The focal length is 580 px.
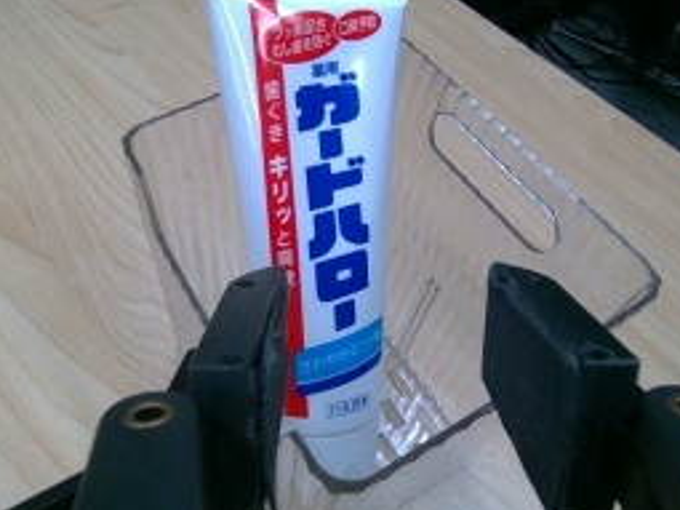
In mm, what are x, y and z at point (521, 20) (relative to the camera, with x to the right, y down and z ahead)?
(528, -684, 1699)

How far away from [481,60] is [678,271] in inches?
7.39

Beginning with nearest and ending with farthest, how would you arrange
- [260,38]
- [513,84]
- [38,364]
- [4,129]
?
[260,38] < [38,364] < [4,129] < [513,84]

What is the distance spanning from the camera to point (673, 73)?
1.75 meters

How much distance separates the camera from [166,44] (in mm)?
355

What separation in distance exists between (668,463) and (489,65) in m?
0.37

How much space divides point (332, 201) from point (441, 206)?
0.199 feet

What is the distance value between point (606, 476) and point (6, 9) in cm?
40.5

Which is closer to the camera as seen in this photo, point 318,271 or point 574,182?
point 318,271

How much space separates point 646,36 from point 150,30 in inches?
70.42

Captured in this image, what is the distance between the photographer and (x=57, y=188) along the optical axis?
273 millimetres

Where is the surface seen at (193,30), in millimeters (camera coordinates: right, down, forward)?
(-92, -141, 366)

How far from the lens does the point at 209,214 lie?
181mm

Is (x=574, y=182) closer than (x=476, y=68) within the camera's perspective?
Yes

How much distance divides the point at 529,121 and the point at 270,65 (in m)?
0.27

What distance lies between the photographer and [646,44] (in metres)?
1.73

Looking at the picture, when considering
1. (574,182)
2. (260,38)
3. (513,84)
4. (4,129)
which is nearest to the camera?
(260,38)

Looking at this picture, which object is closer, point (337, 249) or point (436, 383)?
point (337, 249)

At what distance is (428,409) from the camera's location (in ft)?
0.75

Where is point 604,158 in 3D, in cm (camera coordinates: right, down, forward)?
(15.9, -5.8, 34.9)

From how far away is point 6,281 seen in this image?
23.9 centimetres

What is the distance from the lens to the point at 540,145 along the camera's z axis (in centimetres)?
34.7

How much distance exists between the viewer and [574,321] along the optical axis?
3.13 inches
